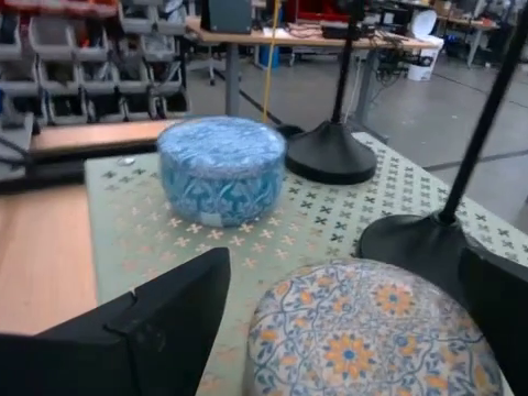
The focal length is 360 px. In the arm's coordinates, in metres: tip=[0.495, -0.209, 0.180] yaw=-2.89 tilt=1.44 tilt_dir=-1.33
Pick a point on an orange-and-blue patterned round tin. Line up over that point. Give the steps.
Orange-and-blue patterned round tin: pixel (367, 323)
Spot straight below the gripper: (329, 344)
Error right in the image ≈ 0.003 m
Error up in the image ≈ -0.025 m (as if seen from straight overhead; perspective puts the point's pixel above the landing spot)
Image right, in the arm's axes = (cos(yaw), sin(yaw)) = (cos(-2.89), sin(-2.89)) = (-0.969, -0.249)
Image up, in the arm's axes = (-sin(yaw), cos(yaw)) = (0.249, -0.969)
Move = error right × image right + error up × image up = 0.003 × (-0.969, -0.249) + (-0.025) × (0.249, -0.969) = (-0.009, 0.023) m
New position = tip + move = (0.495, -0.209) + (-0.009, 0.023) = (0.486, -0.186) m
Length of the move = √((-0.009)² + 0.023²) = 0.025 m
Lined up before the move (within 0.02 m)? 0.025 ≥ 0.02, so no
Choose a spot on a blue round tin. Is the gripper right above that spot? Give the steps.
Blue round tin: pixel (219, 165)
Spot straight below the gripper: (329, 344)
Error right in the image ≈ -0.051 m
Error up in the image ≈ 0.058 m
Image right, in the arm's axes = (cos(yaw), sin(yaw)) = (cos(-2.89), sin(-2.89)) = (-0.969, -0.249)
Image up, in the arm's axes = (-sin(yaw), cos(yaw)) = (0.249, -0.969)
Move = error right × image right + error up × image up = -0.051 × (-0.969, -0.249) + 0.058 × (0.249, -0.969) = (0.064, -0.044) m
New position = tip + move = (0.495, -0.209) + (0.064, -0.044) = (0.559, -0.253) m
Length of the move = √(0.064² + (-0.044)²) = 0.078 m
Lined up (within 0.02 m)? 0.078 ≥ 0.02, so no
